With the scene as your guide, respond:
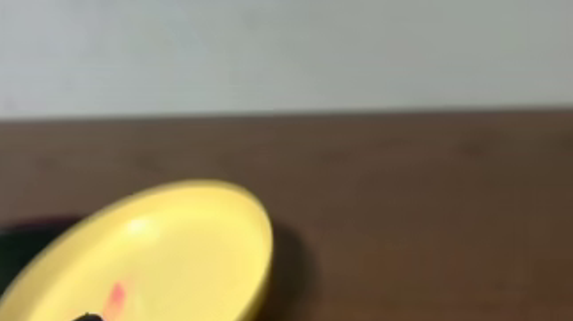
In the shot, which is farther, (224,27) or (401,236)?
(224,27)

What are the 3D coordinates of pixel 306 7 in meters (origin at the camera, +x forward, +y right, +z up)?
(0.613, 0.022, 0.162)

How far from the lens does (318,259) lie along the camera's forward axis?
0.433 m

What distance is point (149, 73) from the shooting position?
2.318 ft

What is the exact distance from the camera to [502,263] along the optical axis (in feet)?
1.282

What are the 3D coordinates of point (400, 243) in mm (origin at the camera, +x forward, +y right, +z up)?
(432, 87, -63)

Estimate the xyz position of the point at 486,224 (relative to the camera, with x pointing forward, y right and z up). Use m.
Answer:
(0.433, 0.156, -0.050)

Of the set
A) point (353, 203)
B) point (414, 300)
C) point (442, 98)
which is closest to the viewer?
point (414, 300)

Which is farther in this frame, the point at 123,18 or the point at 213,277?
the point at 123,18

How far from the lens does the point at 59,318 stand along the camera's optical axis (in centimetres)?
40.3

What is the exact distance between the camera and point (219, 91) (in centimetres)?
69.2

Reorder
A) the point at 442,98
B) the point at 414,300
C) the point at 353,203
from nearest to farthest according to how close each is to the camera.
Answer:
1. the point at 414,300
2. the point at 353,203
3. the point at 442,98

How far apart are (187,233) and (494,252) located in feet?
0.734

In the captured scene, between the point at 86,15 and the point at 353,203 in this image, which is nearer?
the point at 353,203

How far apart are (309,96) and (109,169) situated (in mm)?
224

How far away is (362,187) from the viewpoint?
51.2cm

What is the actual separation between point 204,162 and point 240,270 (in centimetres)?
23.5

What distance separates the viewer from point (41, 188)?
605mm

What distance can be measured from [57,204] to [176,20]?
0.234m

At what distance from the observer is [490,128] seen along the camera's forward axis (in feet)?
1.884

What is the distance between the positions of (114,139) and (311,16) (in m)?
0.262

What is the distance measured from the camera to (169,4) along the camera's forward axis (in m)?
0.655

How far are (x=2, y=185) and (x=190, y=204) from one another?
0.276 meters
